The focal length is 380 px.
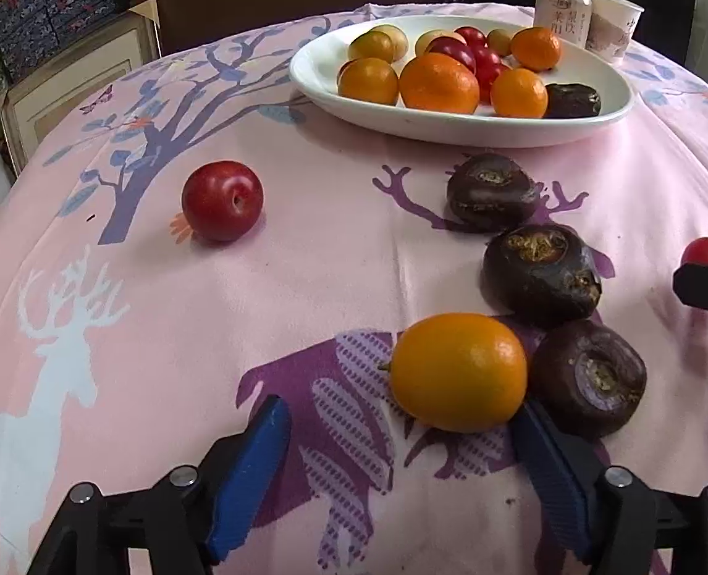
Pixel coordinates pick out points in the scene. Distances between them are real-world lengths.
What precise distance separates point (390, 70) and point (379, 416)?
0.19 m

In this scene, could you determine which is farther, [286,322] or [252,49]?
[252,49]

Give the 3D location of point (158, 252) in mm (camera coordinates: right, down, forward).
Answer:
(-103, -19, 180)

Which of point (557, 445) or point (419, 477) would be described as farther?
point (419, 477)

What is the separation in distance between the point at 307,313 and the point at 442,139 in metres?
0.11

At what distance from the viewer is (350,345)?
0.14 metres

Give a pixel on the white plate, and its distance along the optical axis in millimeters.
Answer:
[467,130], 167 millimeters

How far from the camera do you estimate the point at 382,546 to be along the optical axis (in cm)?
9.4

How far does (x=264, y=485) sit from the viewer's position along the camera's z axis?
0.305 ft

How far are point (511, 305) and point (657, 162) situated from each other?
18.7 cm

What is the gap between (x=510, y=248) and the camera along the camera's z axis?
130 mm

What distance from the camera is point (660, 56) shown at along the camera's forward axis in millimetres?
325

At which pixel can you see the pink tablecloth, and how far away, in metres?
(343,281), 0.154 metres

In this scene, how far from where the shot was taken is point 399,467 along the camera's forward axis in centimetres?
10.9

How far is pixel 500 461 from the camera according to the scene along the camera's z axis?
4.10 inches

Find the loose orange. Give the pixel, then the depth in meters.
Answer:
(458, 370), 0.094 meters

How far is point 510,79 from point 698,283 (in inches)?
5.96

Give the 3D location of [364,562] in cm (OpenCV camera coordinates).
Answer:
(0.1, 8.1, 9.1)

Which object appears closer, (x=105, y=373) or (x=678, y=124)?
(x=105, y=373)

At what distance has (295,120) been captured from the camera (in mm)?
241
